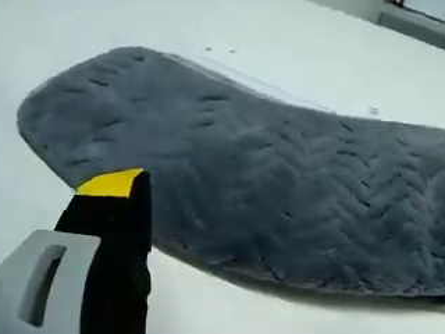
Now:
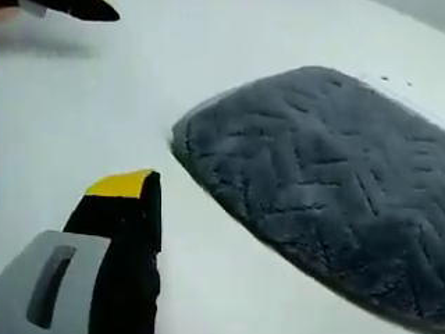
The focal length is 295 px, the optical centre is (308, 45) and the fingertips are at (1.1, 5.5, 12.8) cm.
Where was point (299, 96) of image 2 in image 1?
[102, 74]
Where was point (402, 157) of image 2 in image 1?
[182, 117]
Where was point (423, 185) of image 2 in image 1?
[199, 139]
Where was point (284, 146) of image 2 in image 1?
[87, 116]
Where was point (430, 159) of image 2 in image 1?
[214, 115]
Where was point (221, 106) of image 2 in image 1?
[47, 90]
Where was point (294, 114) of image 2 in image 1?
[93, 88]
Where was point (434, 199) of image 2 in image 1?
[209, 153]
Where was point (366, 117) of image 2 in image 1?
[158, 85]
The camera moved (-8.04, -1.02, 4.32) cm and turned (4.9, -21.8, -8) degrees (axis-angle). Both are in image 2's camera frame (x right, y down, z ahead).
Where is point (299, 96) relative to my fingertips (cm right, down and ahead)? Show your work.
Match in image 1: (102, 74)
Lens distortion: too large to triangulate
Depth ≈ 20.5 cm
Right of the camera = (x − centre x) × depth ÷ focal length = (299 − 308) × 20.5 ÷ 295 = -0.6 cm
Down from the camera = (y − centre y) × depth ÷ focal length = (96 − 45) × 20.5 ÷ 295 = 3.5 cm
Offset = (right, down, depth) − fingertips = (-0.6, 3.5, 20.5) − (1.1, 5.5, 12.8) = (-1.7, -2.0, 7.7) cm
If I closed now, would that point be between the fingertips? no
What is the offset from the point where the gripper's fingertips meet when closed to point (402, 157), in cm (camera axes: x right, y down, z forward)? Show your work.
Match in image 1: (182, 117)
Lens distortion: too large to triangulate
Depth ≈ 17.6 cm
Right of the camera ≈ 6.1 cm
Down from the camera ≈ 7.3 cm
Offset = (right, down, depth) − fingertips = (6.1, 7.3, 17.6) − (1.1, 5.5, 12.8) = (5.0, 1.8, 4.8) cm
If I closed now, would that point be between the fingertips? no
